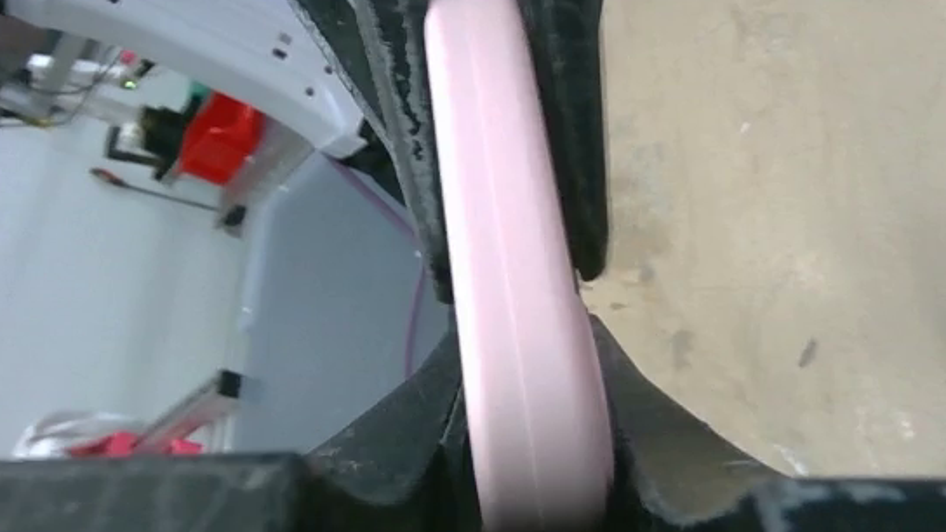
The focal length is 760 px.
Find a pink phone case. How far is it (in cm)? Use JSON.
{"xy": [532, 376], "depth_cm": 7.7}
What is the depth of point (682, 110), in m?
0.494
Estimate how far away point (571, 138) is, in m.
0.096
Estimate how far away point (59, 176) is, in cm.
266.3
